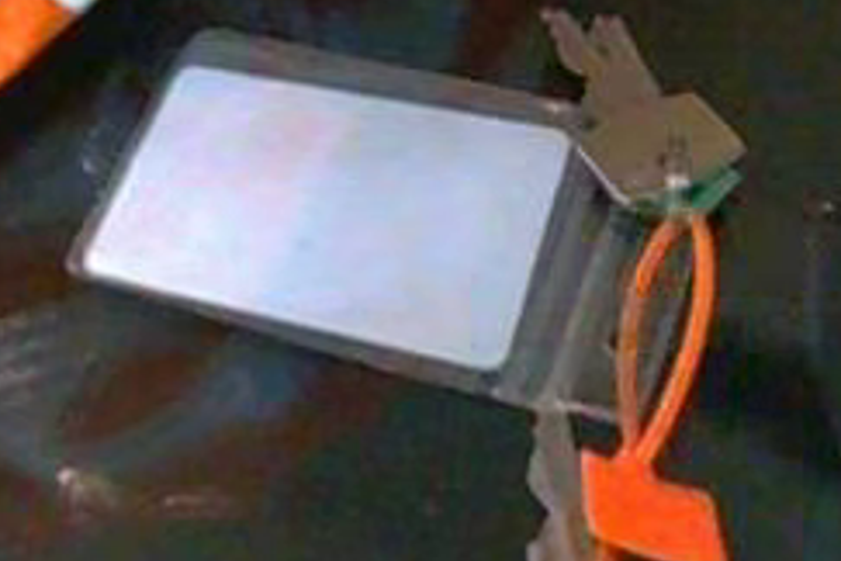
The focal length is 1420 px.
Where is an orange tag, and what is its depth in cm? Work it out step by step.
Pixel: (652, 521)
Endpoints: (587, 496), (721, 531)
Span in pixels = sqrt((721 - 587)^2 + (531 - 496)^2) = 138 px
Real span ≈ 2.2 cm
Depth = focal length * real span / span in pixels = 1420 * 2.2 / 138 = 22.6 cm
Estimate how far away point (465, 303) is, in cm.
25.0
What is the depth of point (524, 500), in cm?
23.0
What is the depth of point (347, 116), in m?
0.278
